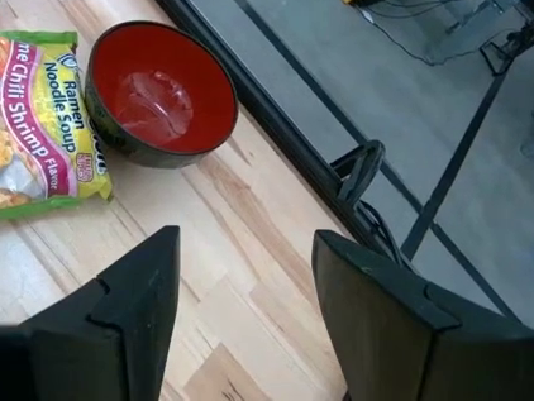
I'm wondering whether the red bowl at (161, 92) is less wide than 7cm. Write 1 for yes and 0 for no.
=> 0
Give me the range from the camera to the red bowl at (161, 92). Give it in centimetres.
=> That's 32.7cm.
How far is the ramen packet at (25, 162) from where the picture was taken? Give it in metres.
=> Estimated at 0.255m.
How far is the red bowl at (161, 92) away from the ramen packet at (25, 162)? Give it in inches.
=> Best guess: 4.7in.
